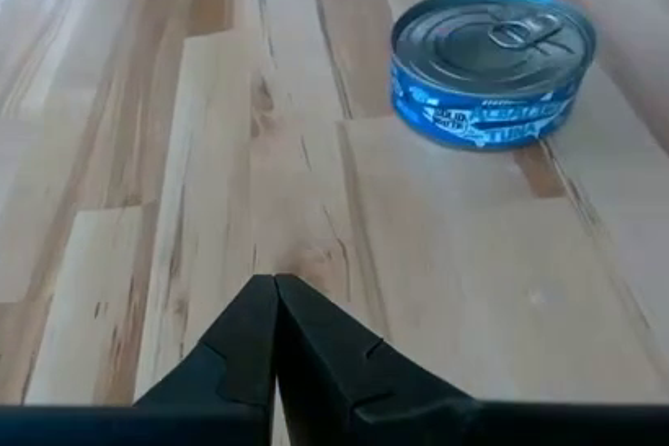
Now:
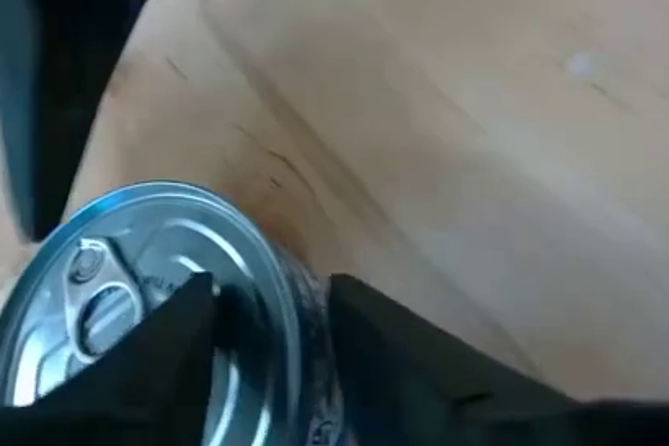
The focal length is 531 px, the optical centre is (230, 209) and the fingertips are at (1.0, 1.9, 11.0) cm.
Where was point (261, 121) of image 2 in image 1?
[340, 212]
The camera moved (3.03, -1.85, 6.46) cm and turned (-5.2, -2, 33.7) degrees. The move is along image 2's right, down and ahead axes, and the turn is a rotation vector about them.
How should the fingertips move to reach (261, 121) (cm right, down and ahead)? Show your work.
Match in image 1: (340, 212)
Lens distortion: small
Corrected for the turn = (340, 212) rotated by (5.2, 2, -33.7) degrees = (328, 98)
Shift in x = 328 - 261 = 67 px
Pixels from centre = 328 - 230 = 98 px
Depth = (focal length · move right - pixels from centre · move ahead) / shift = (531 · 3.03 - 98 · 6.46) / 67 = (1608.93 - 633.08) / 67 = 975.85 / 67 = 14.6 cm
Right of the camera = (x - centre x) · depth / focal length = (261 - 230) · 14.6 / 531 = 0.9 cm
Down from the camera = (y - centre y) · depth / focal length = (121 - 209) · 14.6 / 531 = -2.4 cm
From the fingertips = (right, down, depth) - fingertips = (0.9, -2.4, 14.6) - (1.0, 1.9, 11.0) = (-0.1, -4.3, 3.6) cm
Between the fingers? no
